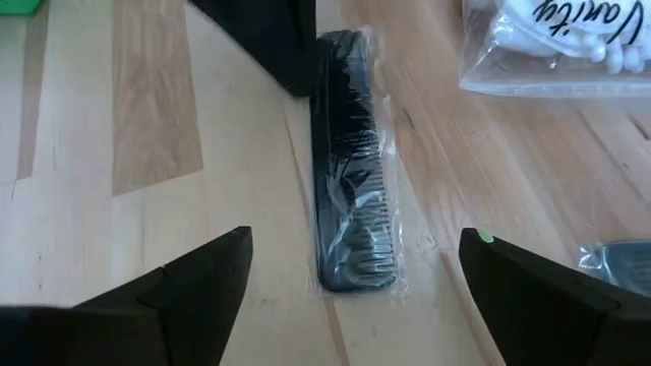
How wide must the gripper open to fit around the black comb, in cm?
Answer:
3.0 centimetres.
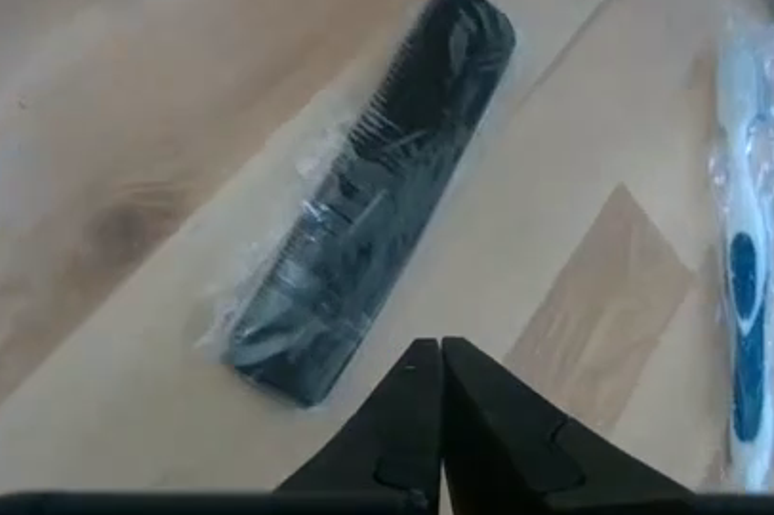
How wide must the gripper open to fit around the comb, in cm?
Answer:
2.9 centimetres.
